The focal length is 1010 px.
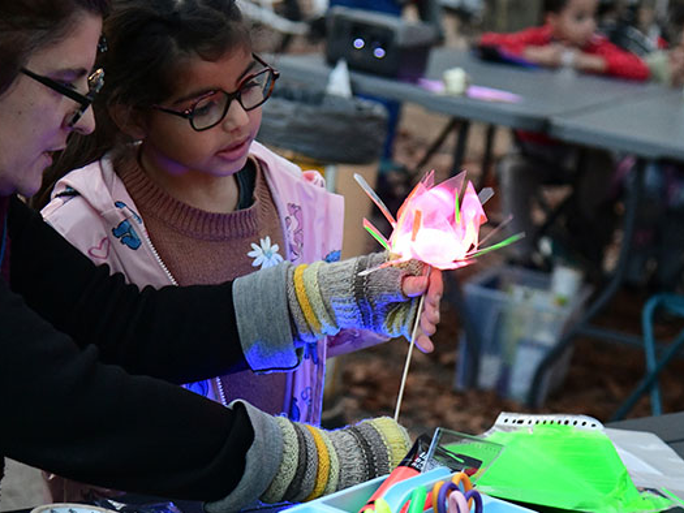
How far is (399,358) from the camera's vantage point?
444 cm

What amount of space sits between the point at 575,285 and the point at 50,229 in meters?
3.16

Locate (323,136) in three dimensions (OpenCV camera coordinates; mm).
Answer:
(-57, -374, 3126)

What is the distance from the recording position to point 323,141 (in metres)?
3.13

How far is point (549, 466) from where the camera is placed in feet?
4.63

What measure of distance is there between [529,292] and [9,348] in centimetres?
336

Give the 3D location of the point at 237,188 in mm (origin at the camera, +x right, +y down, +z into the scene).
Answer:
(-205, -135, 1980)

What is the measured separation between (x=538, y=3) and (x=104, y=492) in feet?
23.6

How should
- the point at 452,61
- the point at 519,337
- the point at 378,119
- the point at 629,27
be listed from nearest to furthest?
1. the point at 378,119
2. the point at 519,337
3. the point at 452,61
4. the point at 629,27

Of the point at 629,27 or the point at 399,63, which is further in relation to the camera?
the point at 629,27

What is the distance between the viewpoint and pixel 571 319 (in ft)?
13.8

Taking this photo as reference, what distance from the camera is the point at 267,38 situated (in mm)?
2015

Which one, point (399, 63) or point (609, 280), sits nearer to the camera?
point (399, 63)

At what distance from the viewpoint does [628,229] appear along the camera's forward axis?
13.2 ft

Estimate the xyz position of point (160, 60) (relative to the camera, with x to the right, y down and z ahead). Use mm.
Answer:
(-313, -339, 1737)

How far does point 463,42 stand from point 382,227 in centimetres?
898

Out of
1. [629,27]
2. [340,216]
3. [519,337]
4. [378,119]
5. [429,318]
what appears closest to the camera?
[429,318]

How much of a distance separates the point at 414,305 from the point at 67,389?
60 centimetres

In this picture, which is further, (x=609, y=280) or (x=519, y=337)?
(x=609, y=280)

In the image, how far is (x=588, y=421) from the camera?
156 centimetres

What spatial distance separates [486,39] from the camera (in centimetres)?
553

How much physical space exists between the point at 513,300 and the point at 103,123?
2.58 meters

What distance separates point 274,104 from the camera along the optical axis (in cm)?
311
